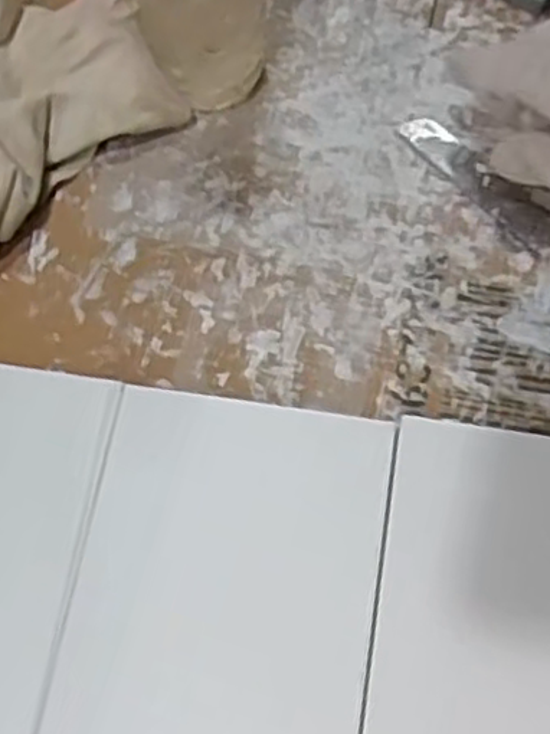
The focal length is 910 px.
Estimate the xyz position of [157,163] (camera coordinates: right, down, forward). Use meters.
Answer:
(-0.060, -0.104, 0.465)

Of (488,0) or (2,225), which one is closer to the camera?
(2,225)

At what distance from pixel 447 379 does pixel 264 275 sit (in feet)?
0.326

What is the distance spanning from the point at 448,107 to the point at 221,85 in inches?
4.66

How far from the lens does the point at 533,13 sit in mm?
492

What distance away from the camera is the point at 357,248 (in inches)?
17.37

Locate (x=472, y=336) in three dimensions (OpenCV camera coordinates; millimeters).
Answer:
(91, -14, 420)

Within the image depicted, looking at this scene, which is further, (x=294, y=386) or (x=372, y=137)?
(x=372, y=137)

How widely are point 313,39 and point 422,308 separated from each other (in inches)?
6.72

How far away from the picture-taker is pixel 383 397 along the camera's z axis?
0.410 meters

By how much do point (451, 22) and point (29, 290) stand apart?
0.878 ft

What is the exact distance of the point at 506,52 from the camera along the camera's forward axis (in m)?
0.385

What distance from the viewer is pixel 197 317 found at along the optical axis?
1.405 feet

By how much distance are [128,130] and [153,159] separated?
0.061ft

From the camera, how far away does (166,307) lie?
1.412 feet

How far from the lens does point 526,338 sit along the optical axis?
41.8cm

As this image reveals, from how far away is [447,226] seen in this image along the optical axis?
0.445m

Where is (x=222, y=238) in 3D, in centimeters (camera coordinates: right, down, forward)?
(-2.6, -6.3, 44.5)

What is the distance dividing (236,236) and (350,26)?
0.473 feet

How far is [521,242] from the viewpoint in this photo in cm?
43.8
